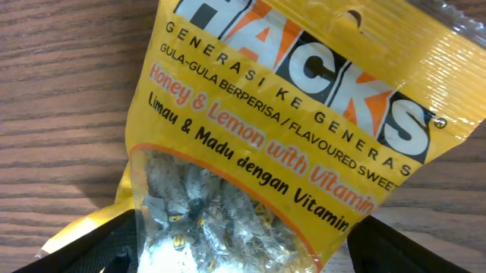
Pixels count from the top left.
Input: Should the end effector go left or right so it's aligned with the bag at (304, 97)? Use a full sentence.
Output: The lateral correction needed for the bag at (304, 97) is to the right.
